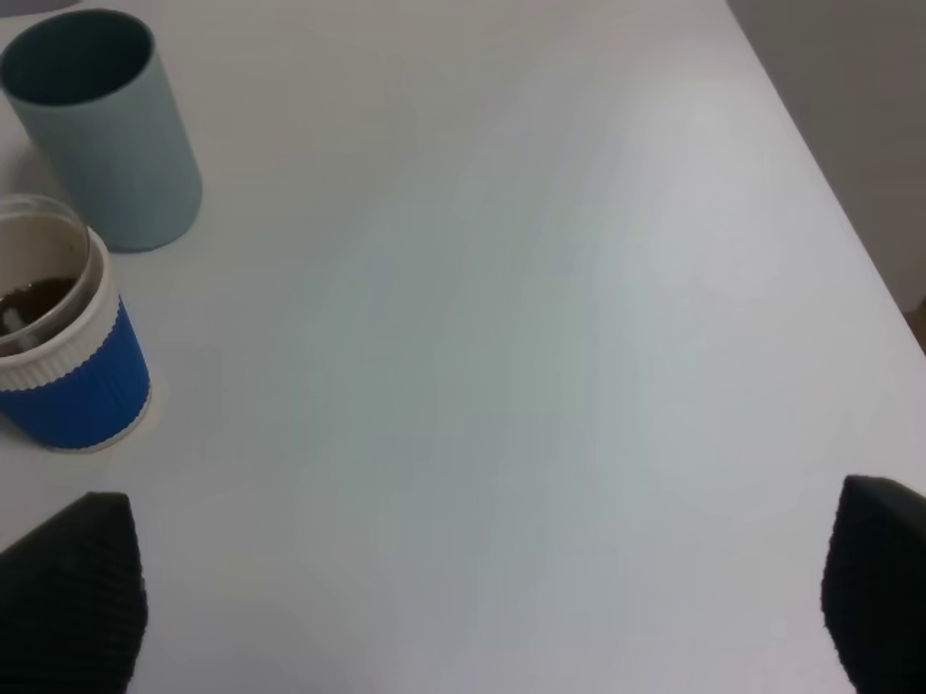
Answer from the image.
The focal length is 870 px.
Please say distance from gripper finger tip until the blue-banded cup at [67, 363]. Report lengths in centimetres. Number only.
26.0
